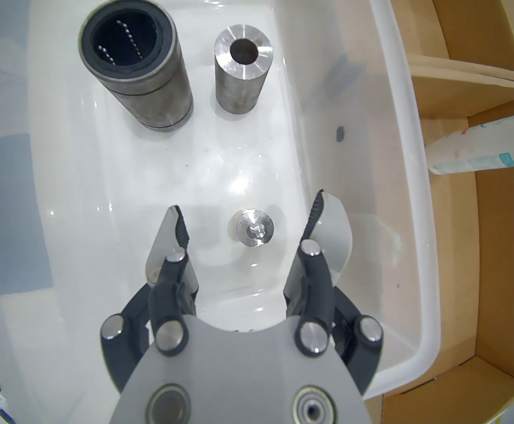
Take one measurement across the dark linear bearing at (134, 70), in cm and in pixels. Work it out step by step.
Actual size ≈ 4.9 cm
Endpoints: (111, 93), (176, 30)
Apparent size = √((176 - 111)² + (93 - 30)²) = 91 px
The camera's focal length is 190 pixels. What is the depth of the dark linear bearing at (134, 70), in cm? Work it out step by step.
Distance = focal length · actual size / apparent size = 190 · 4.9 / 91 = 10.2 cm
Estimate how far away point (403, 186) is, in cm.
8.8
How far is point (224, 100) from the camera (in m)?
0.155
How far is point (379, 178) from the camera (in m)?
0.101
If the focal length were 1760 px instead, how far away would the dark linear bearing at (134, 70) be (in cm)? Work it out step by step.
Distance = focal length · actual size / apparent size = 1760 · 4.9 / 91 = 94.8 cm
